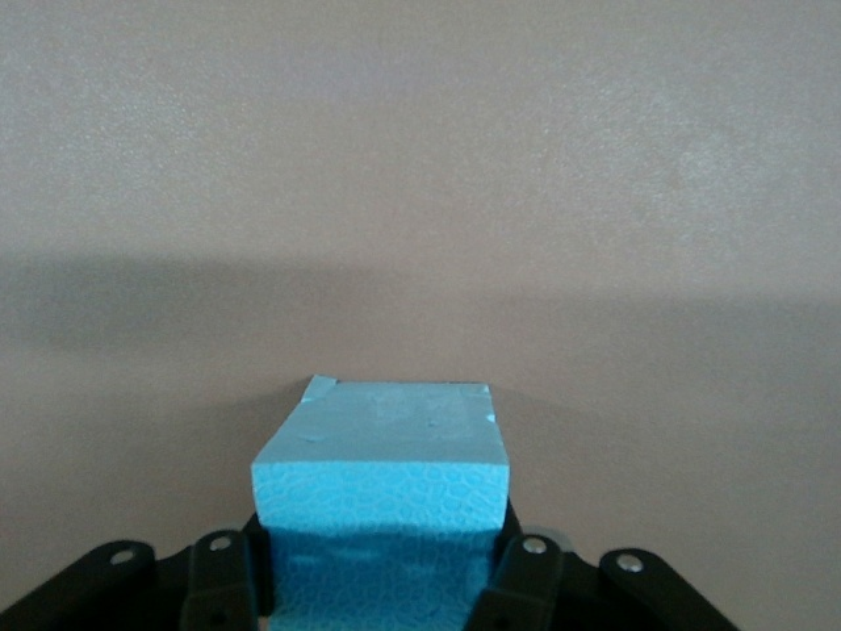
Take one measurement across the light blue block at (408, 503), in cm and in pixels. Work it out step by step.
True size ≈ 5.6 cm
Endpoints: (256, 503), (505, 503)
Size in pixels = 505 − 256 = 249 px
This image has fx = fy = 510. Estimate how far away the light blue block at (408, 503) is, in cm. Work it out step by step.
Distance from the camera = focal length × true size ÷ size in pixels = 510 × 5.6 ÷ 249 = 11.5 cm
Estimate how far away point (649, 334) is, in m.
0.169
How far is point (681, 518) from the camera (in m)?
0.180
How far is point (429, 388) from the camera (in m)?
0.165
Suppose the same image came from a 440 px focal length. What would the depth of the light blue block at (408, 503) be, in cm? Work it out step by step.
Distance from the camera = focal length × true size ÷ size in pixels = 440 × 5.6 ÷ 249 = 9.9 cm
